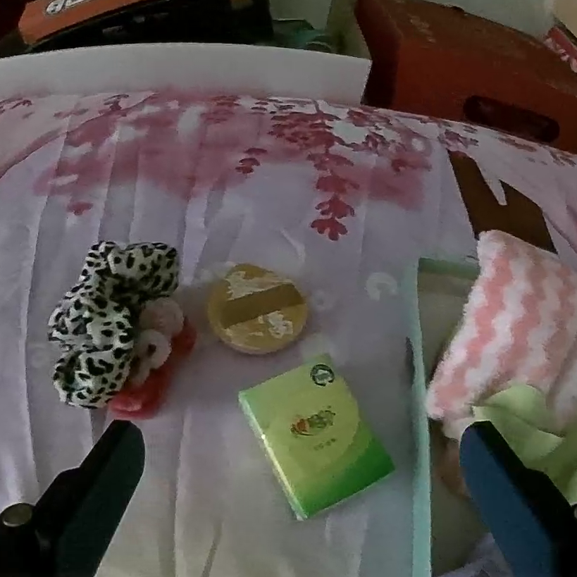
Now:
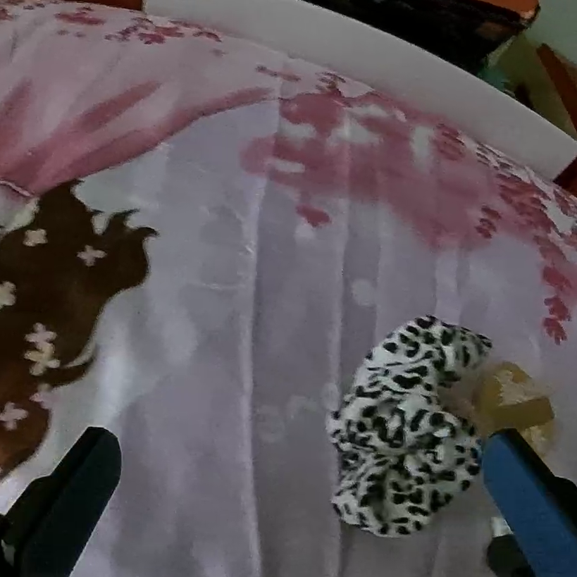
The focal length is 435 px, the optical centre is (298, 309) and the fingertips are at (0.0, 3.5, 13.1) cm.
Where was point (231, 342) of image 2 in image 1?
[16, 308]
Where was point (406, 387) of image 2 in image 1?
[75, 292]
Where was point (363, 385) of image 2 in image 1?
[59, 302]
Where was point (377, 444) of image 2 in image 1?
[60, 336]
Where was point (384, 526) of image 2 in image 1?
[68, 394]
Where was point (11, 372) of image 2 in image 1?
out of view
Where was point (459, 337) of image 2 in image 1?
[127, 248]
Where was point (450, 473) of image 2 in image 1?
[103, 343]
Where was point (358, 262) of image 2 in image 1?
[113, 228]
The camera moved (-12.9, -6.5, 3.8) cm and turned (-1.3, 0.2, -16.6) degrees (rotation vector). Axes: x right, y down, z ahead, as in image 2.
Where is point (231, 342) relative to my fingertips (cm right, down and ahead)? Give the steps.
Match in image 1: (16, 308)
Lens distortion: too large to triangulate
Estimated depth ~ 17.3 cm
Right of the camera = (x - centre x) * depth / focal length = (231 - 298) * 17.3 / 435 = -2.7 cm
Down from the camera = (y - centre y) * depth / focal length = (342 - 309) * 17.3 / 435 = 1.3 cm
Offset = (right, down, depth) - fingertips = (-2.7, 1.3, 17.3) - (0.0, 3.5, 13.1) = (-2.7, -2.2, 4.2) cm
Between the fingers? no
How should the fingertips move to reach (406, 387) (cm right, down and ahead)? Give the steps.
Match in image 1: (75, 292)
Lens distortion: too large to triangulate
Estimated depth ~ 13.6 cm
Right of the camera = (x - centre x) * depth / focal length = (406 - 298) * 13.6 / 435 = 3.4 cm
Down from the camera = (y - centre y) * depth / focal length = (387 - 309) * 13.6 / 435 = 2.4 cm
Offset = (right, down, depth) - fingertips = (3.4, 2.4, 13.6) - (0.0, 3.5, 13.1) = (3.4, -1.1, 0.5) cm
Between the fingers? maybe
